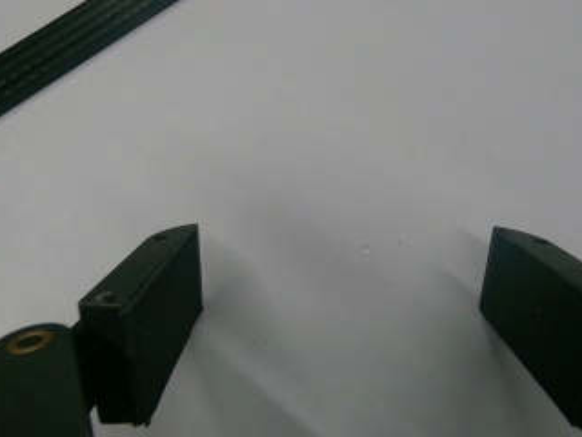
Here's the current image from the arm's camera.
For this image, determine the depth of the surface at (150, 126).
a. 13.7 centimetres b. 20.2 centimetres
a
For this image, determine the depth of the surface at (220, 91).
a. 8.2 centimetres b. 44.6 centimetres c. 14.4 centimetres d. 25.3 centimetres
c
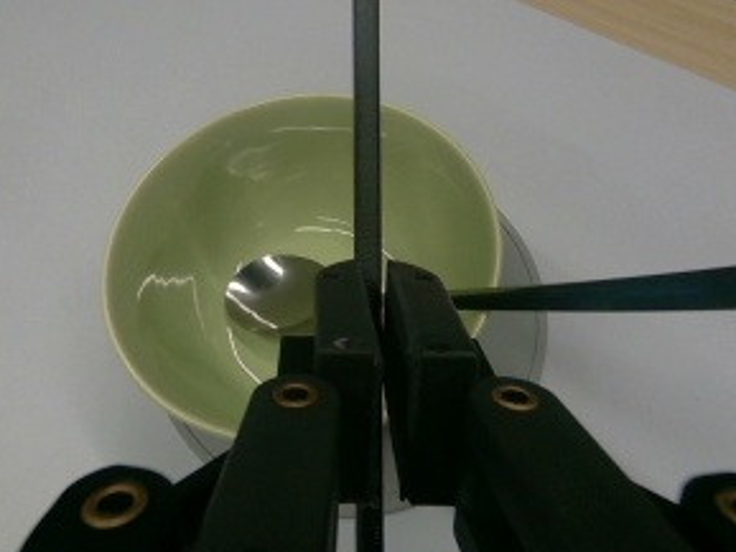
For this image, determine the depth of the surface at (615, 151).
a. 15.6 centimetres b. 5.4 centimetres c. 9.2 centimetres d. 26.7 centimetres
d
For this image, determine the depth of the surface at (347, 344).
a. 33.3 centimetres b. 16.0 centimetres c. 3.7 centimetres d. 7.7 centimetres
d
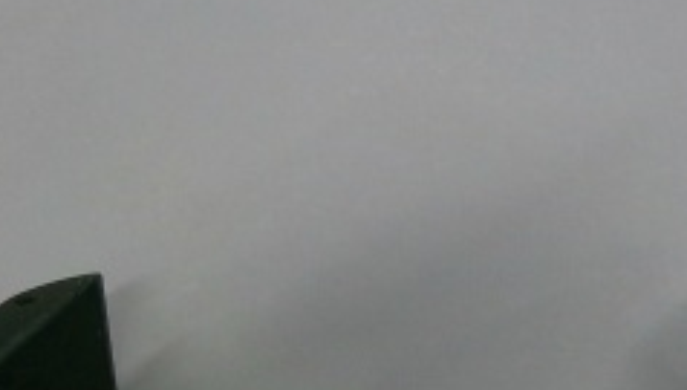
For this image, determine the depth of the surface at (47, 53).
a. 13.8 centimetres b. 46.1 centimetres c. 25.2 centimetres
a
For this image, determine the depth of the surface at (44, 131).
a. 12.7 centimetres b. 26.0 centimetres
a
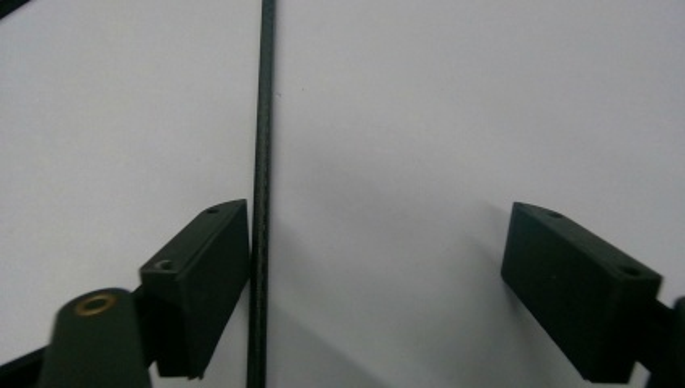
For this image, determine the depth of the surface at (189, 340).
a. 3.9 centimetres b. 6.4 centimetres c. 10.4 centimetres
b
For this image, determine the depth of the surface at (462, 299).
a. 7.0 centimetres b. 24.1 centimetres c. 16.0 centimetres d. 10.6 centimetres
d
